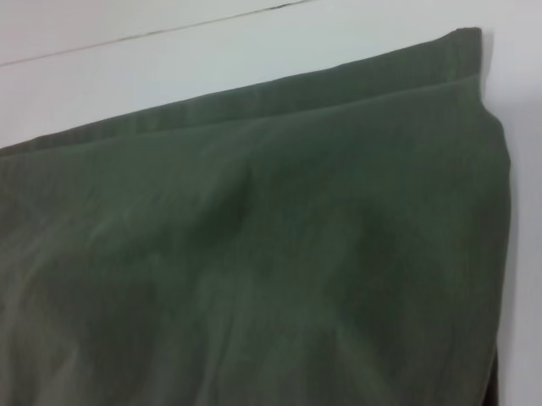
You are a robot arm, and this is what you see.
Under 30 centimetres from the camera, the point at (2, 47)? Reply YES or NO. NO
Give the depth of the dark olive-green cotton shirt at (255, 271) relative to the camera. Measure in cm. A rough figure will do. About 28 centimetres from the camera.
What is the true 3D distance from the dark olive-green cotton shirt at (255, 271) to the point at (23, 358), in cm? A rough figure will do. Roughly 16 centimetres in a straight line.
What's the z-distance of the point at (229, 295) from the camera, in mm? 275 millimetres or so.
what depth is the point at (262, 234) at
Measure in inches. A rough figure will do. Looks like 11 inches.
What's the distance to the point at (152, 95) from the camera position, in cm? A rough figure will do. Maybe 39 centimetres.
